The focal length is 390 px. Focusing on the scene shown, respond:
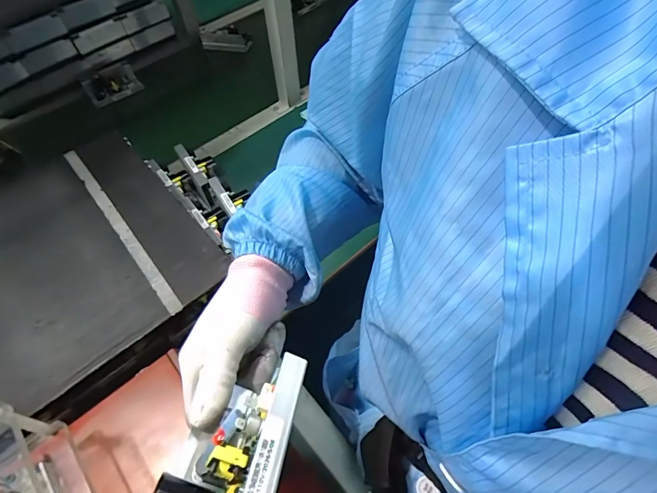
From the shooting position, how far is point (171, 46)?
1.058 metres

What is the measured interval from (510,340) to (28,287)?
621 mm

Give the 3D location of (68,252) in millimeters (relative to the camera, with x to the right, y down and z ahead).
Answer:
(-387, 9, 569)

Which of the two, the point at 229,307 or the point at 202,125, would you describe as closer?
the point at 229,307

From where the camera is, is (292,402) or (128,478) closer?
(292,402)

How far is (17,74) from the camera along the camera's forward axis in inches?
34.78

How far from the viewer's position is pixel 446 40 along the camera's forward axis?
181 millimetres

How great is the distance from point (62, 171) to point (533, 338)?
734mm

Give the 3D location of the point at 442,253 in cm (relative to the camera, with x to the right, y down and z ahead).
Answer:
(5.6, 0.4, 19.5)

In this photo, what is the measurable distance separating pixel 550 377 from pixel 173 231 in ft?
1.718

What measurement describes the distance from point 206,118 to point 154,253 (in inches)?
29.40

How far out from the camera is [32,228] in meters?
0.601

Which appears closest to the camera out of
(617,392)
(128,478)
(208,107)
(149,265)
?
(617,392)

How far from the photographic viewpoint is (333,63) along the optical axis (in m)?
0.303

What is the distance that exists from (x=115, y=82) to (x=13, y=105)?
239 mm

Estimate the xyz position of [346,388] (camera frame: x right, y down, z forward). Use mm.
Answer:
(24, 191, 530)

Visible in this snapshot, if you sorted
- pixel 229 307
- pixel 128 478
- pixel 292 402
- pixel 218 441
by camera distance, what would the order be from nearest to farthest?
pixel 292 402 < pixel 218 441 < pixel 229 307 < pixel 128 478

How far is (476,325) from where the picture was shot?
18.9 cm

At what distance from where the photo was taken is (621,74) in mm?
140

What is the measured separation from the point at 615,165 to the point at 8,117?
1225mm

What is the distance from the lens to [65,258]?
56.4 centimetres

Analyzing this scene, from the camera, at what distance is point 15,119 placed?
928 millimetres

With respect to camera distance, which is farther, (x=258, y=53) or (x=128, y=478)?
(x=258, y=53)
